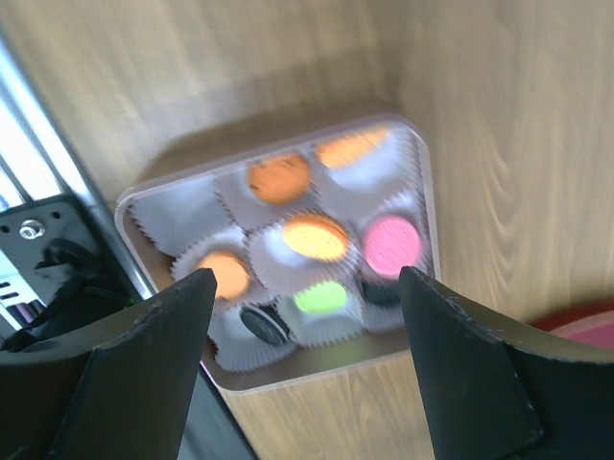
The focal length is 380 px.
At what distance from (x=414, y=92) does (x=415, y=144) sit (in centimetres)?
4.4

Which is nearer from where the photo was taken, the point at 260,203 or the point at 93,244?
the point at 260,203

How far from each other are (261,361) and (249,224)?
12.9 cm

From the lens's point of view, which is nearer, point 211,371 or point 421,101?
point 421,101

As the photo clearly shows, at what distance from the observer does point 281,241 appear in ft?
0.890

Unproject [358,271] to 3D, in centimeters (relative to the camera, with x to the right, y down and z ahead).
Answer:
(3.7, 3.3, 28.9)

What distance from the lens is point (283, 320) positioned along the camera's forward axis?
30.2cm

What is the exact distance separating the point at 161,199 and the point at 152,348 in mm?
166

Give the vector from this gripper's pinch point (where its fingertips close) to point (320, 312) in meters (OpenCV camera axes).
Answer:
(0.011, 0.054, 0.167)

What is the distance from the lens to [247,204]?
25.6 centimetres

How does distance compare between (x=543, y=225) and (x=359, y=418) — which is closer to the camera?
(x=543, y=225)

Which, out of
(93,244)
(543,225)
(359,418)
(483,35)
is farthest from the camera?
(359,418)

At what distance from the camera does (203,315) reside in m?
0.134

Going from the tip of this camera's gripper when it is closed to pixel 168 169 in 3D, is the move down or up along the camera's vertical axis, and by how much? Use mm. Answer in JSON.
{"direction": "up", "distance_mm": 54}

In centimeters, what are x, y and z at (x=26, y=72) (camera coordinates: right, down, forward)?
(-17.4, -9.5, 22.6)

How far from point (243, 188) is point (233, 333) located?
0.450ft

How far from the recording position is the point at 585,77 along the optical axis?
0.814 feet

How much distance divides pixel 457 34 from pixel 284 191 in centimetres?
14.7

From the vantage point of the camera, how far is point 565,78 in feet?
0.812

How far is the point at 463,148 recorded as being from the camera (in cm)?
26.7

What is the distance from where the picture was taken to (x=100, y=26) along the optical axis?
0.710ft

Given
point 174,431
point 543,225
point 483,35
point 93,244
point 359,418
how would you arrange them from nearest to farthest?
point 174,431, point 483,35, point 93,244, point 543,225, point 359,418

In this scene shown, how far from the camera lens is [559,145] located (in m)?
0.271

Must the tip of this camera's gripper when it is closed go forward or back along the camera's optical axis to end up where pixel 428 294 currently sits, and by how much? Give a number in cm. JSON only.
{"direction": "back", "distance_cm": 3.6}

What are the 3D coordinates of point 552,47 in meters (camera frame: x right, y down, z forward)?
(0.156, -0.116, 0.237)

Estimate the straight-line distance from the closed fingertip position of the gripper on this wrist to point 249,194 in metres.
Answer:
0.120
